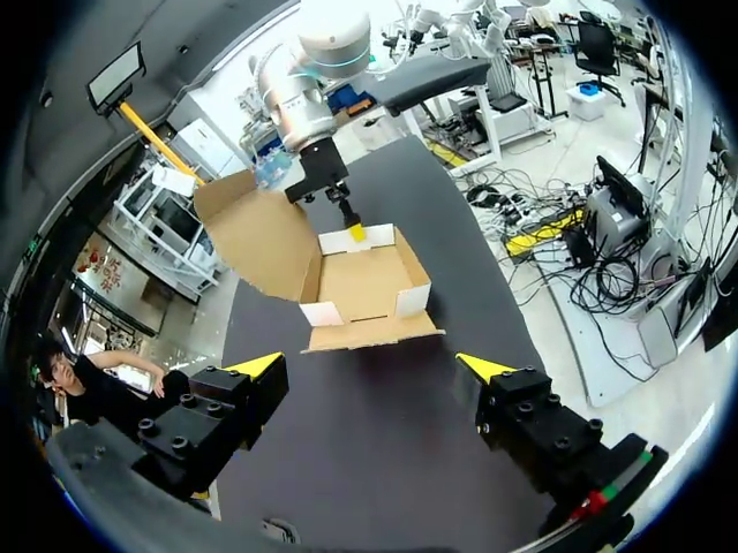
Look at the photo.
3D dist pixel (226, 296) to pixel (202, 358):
0.8 metres
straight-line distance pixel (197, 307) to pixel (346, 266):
3.5 metres
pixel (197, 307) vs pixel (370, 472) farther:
pixel (197, 307)
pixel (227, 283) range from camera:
2.6 metres
